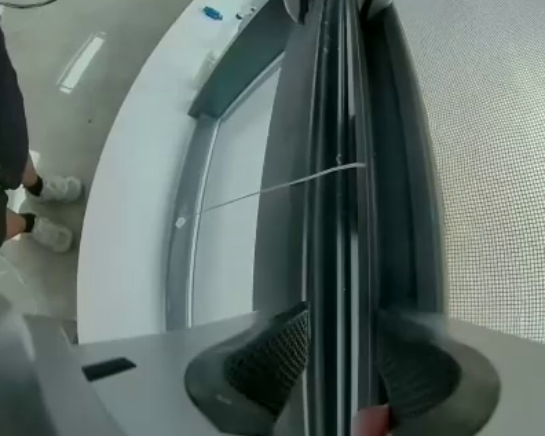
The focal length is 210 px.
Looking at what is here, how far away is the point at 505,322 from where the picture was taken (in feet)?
0.252

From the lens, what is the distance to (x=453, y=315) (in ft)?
0.371

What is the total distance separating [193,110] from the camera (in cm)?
78.1

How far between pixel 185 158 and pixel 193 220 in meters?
0.244

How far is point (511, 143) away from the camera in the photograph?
8.3 centimetres

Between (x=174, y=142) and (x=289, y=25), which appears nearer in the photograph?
(x=289, y=25)

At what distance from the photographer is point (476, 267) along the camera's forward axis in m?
0.101

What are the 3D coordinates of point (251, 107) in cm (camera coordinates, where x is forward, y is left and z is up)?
(60.6, 7.9, 33.2)

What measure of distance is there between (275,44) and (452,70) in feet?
1.548

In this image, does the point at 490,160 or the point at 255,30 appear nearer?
the point at 490,160

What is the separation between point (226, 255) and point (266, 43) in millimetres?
558

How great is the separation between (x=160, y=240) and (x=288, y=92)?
0.704m

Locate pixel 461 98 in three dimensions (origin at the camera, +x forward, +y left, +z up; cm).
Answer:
(11.7, -16.2, 11.0)

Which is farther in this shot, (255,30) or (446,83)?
(255,30)

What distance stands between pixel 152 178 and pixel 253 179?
0.466m

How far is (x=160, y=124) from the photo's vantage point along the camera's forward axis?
0.770m

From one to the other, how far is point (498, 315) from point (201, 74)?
1034 millimetres

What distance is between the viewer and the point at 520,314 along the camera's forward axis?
0.226ft

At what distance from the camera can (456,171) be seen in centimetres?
12.1

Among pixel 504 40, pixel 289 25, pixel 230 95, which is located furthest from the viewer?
pixel 230 95

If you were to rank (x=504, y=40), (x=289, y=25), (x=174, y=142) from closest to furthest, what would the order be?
1. (x=504, y=40)
2. (x=289, y=25)
3. (x=174, y=142)

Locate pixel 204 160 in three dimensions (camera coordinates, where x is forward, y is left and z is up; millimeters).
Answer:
(796, 264, 213)

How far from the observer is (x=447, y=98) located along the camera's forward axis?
0.128 m
